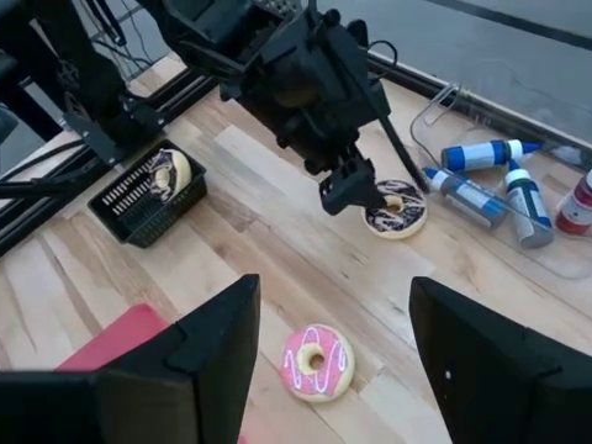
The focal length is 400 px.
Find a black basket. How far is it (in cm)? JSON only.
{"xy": [132, 211], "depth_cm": 62.6}
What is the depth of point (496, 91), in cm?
55.4
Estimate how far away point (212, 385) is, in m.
0.07
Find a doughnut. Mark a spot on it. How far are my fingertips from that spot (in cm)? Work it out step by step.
Where the fingertips would meet: pixel (338, 292), depth: about 10.9 cm
Doughnut: pixel (318, 382), depth: about 41.9 cm
Forward = object depth - fingertip depth = 41.9 - 10.9 = 31.0 cm
Right of the fingertips: about 1.0 cm
Down from the fingertips: about 14.8 cm
Straight-line distance = sqrt(forward^2 + right^2 + down^2) = sqrt(31.0^2 + 1.0^2 + 14.8^2) = 34.4 cm
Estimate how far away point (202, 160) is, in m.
0.67
